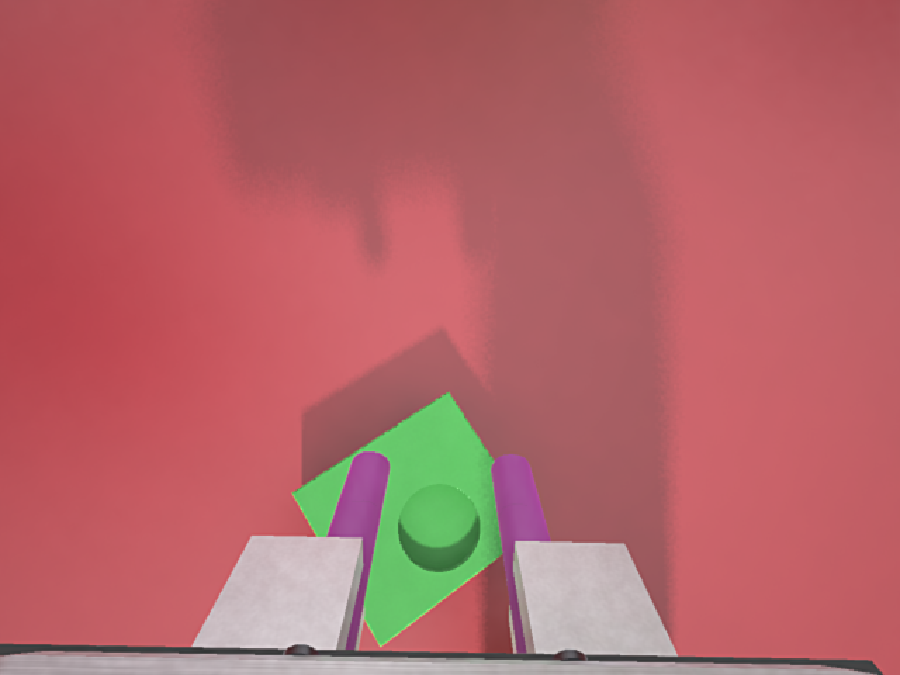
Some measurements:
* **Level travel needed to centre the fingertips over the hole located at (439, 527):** 2cm
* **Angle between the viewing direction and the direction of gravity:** 16°
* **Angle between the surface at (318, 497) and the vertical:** 90°
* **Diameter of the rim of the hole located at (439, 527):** 3cm
